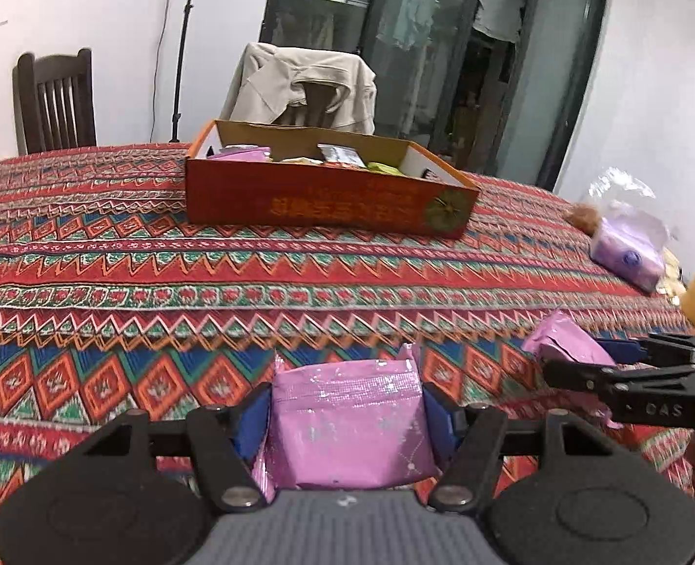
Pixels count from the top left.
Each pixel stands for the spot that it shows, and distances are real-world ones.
I'd like to know the distance between point <501, 150> and point <300, 221>.

95.5 inches

Range to point <369, 258>?

13.7 inches

what is distance of point <390, 420> to the camera

5.0 inches

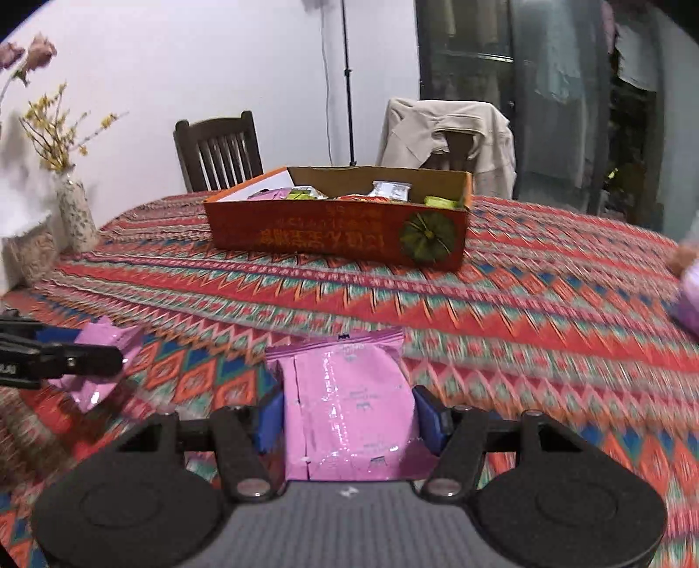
I'd like to know the distance between point <307, 235> and point <478, 255>.

7.8 inches

Range to point <92, 392>?

5.8 inches

what is distance of point <295, 237> to the camera

14.1 inches

